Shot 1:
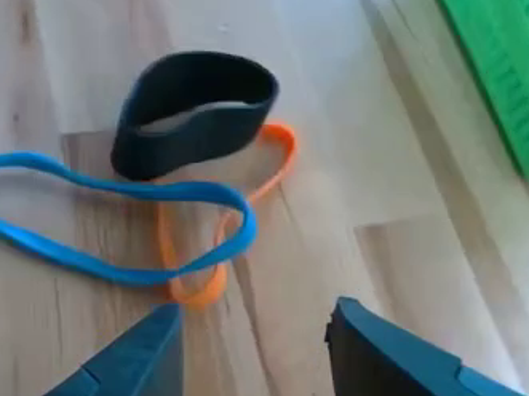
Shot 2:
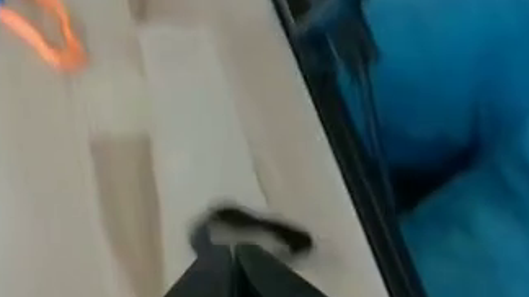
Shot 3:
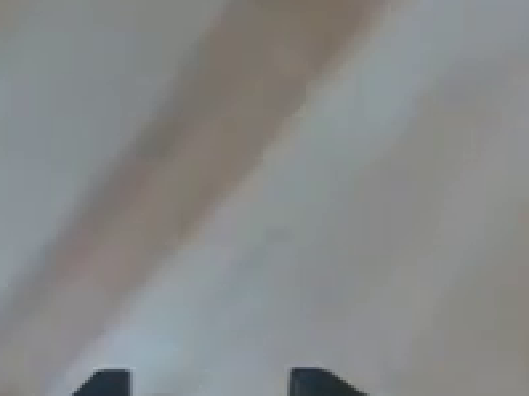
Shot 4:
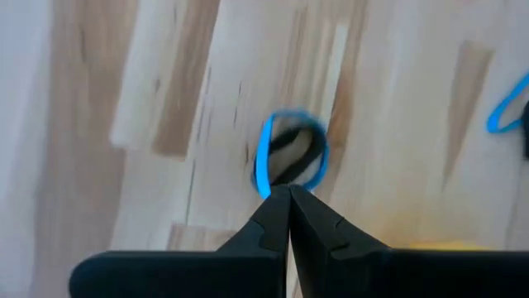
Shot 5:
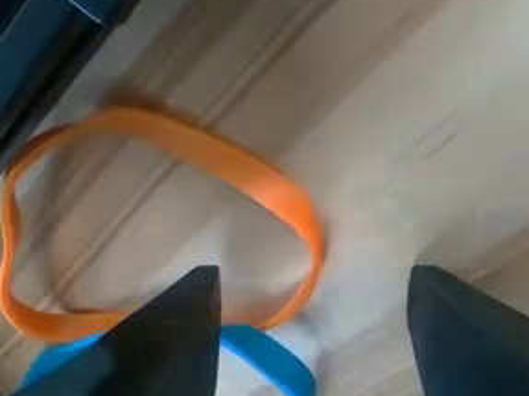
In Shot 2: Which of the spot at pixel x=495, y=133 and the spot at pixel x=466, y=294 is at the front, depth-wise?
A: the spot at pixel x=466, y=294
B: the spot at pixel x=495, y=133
A
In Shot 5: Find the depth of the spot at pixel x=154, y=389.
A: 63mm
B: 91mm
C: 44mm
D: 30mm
A
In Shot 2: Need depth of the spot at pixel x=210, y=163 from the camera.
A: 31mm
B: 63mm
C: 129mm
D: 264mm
D
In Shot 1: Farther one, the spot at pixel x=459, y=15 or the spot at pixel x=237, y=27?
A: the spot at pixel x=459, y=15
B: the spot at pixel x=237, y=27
A
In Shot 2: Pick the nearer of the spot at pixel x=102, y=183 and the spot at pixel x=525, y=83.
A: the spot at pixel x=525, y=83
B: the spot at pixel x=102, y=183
B
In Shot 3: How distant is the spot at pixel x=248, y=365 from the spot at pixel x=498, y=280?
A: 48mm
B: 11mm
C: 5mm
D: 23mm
A
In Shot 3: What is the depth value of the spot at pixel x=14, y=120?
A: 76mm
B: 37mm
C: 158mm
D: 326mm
C
